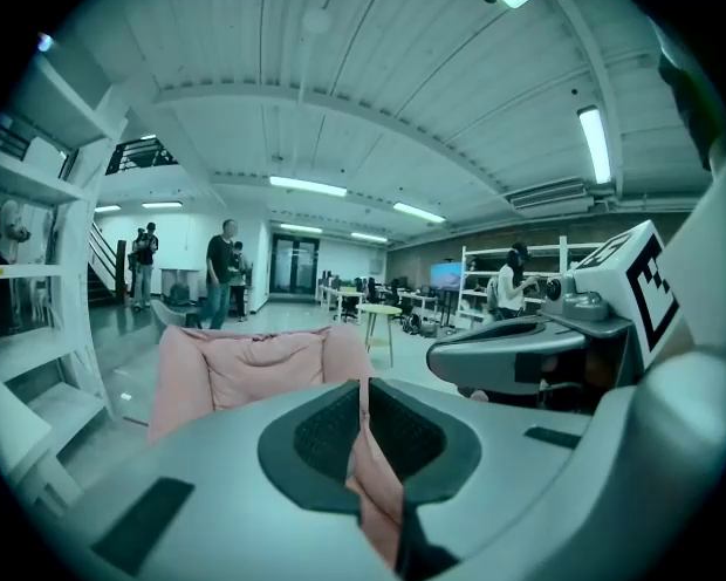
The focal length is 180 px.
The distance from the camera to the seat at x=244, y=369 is 0.43 m.
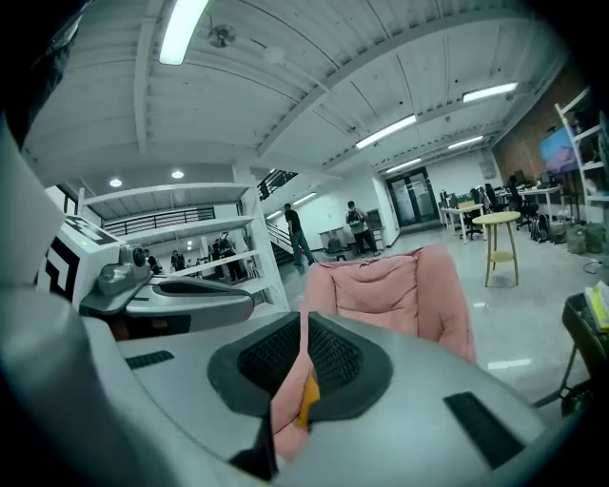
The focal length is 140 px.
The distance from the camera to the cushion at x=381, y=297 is 0.53 m.
